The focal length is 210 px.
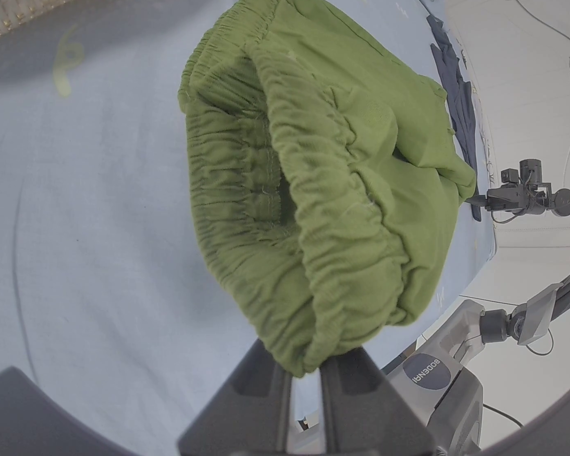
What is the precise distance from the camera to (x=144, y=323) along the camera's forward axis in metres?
0.10

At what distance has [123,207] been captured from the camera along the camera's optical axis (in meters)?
0.10

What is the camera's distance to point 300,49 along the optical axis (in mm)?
137

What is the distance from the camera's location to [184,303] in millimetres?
114

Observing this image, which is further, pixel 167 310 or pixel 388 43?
pixel 388 43

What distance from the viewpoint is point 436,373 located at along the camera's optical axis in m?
0.24

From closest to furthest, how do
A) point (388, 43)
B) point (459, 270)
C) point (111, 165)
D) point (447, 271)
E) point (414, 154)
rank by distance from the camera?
1. point (111, 165)
2. point (414, 154)
3. point (388, 43)
4. point (447, 271)
5. point (459, 270)

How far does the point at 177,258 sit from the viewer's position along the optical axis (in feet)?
0.37

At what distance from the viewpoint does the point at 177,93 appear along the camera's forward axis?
0.10m

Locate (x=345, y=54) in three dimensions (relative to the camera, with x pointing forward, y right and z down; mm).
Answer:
(160, 57, -169)

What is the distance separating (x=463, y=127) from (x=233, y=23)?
611mm

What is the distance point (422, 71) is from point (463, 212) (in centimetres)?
33.5

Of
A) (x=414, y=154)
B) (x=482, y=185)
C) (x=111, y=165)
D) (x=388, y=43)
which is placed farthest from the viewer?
(x=482, y=185)

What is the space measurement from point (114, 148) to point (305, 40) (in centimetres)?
16.3

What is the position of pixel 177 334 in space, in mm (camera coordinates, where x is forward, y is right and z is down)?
(111, -63, 62)

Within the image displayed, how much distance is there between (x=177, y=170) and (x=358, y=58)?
0.21 metres

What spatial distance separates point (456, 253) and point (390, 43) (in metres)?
0.43

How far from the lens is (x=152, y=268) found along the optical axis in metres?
0.11

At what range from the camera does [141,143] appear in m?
0.10

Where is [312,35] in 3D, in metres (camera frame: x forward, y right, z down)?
(0.143, 0.022, -0.173)

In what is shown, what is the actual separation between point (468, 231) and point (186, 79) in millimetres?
621

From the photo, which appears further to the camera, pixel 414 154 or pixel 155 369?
pixel 414 154

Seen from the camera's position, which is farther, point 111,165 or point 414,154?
point 414,154
